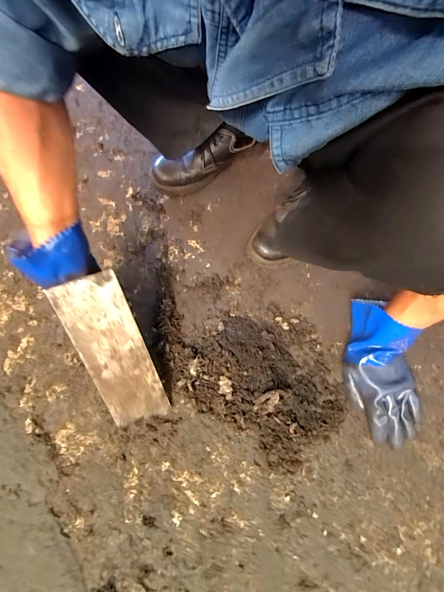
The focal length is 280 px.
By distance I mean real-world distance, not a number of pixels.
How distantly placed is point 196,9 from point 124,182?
1.578 ft

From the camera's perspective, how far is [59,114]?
326mm

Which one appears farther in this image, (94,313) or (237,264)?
(237,264)

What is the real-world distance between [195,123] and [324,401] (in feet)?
1.771

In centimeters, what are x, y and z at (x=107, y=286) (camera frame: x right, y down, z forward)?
(-17.0, -1.4, 41.1)

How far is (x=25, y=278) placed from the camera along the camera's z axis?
583 millimetres

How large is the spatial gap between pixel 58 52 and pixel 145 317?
0.392m

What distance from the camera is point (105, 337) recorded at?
17.19 inches

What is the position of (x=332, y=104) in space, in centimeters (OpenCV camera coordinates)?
(7.0, -12.1, 17.4)

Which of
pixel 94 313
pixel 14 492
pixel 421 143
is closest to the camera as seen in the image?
pixel 421 143

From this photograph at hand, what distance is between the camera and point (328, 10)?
0.419ft

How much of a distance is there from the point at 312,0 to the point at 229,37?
0.325 feet

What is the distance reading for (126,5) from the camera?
20.4 centimetres

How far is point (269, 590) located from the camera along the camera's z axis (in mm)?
426

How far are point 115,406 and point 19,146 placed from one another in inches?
15.79

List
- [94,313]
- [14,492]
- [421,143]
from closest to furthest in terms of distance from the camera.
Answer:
[421,143]
[94,313]
[14,492]

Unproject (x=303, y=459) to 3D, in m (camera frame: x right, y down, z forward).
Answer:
(0.139, 0.278, 0.470)

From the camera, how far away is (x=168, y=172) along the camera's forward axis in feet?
1.889

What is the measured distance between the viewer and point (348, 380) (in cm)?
48.0

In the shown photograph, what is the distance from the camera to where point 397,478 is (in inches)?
18.17

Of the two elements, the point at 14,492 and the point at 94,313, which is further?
the point at 14,492

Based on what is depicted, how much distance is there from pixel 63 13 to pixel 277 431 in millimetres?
569
